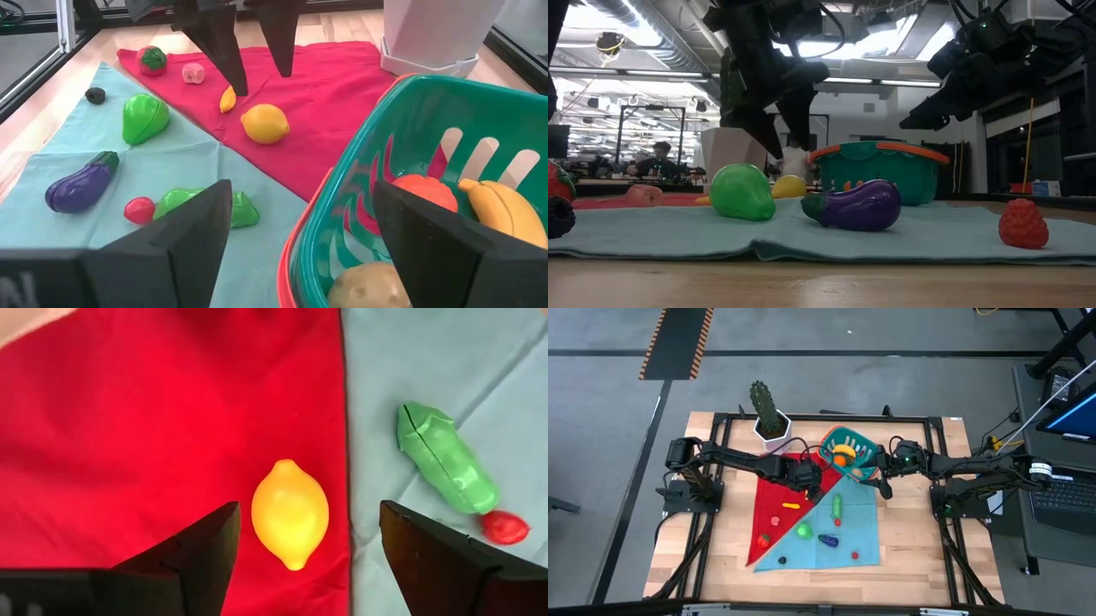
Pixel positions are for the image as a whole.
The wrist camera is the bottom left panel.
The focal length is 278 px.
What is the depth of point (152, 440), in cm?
16.1
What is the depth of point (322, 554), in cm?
17.4
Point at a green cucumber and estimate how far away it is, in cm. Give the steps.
Position in the image: (445, 457)
Edges: (401, 406), (490, 510)
Size in the image = sqrt((490 - 401)^2 + (510 - 406)^2) = 137 px
Physical size ≈ 8.6 cm
Distance from the camera = focal length * physical size / size in the image = 278 * 8.6 / 137 = 17.5 cm
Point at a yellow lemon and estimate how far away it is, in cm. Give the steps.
Position in the image: (289, 513)
Edges: (256, 489), (322, 539)
Size in the image = sqrt((322 - 256)^2 + (539 - 489)^2) = 83 px
Physical size ≈ 4.4 cm
Distance from the camera = focal length * physical size / size in the image = 278 * 4.4 / 83 = 14.7 cm
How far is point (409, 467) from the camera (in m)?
0.189
